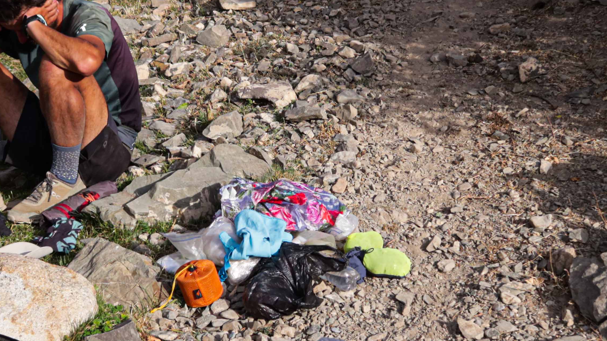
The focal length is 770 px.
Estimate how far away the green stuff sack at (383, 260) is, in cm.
384.4
